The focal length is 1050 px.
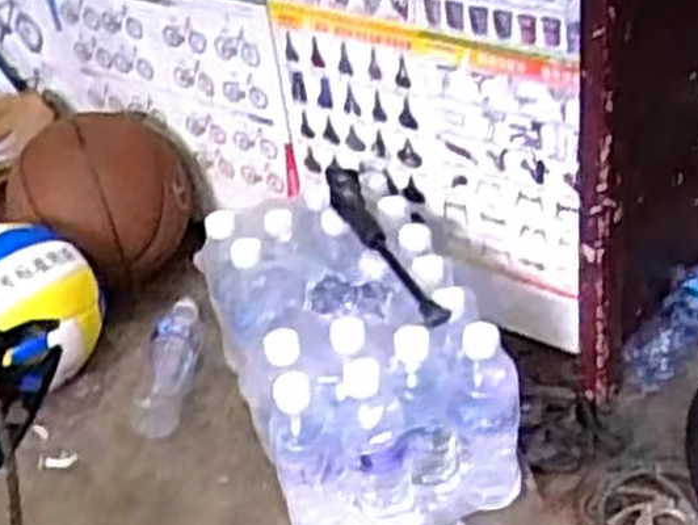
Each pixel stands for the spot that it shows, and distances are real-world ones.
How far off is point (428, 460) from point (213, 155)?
1.879ft

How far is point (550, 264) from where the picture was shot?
1147 mm

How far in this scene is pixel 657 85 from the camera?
3.516 feet

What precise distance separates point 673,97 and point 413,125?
28.0 centimetres

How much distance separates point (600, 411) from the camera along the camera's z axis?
3.766ft

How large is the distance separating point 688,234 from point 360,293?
1.443ft

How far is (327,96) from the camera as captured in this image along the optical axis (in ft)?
4.045

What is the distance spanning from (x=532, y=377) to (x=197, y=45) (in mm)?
575

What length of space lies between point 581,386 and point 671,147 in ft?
0.914

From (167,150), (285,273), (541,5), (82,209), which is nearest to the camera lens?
(541,5)

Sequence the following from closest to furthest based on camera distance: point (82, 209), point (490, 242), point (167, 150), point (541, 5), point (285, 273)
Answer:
point (541, 5), point (285, 273), point (490, 242), point (82, 209), point (167, 150)

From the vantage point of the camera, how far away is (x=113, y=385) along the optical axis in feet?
4.297

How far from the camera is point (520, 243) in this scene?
3.799ft

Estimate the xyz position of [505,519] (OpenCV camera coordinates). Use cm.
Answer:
(15.9, 25.9, 105.5)

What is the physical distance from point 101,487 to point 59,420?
0.339ft

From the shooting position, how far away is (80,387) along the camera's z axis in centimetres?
130.3

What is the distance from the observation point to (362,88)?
118.8cm

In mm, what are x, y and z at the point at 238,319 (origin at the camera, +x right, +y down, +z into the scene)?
(-123, 64, 1176)

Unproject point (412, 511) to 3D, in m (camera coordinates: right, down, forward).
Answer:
(0.064, 0.248, 1.045)

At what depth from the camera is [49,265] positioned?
1.208 meters

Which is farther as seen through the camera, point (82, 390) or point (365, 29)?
point (82, 390)

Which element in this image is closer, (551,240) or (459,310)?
(459,310)
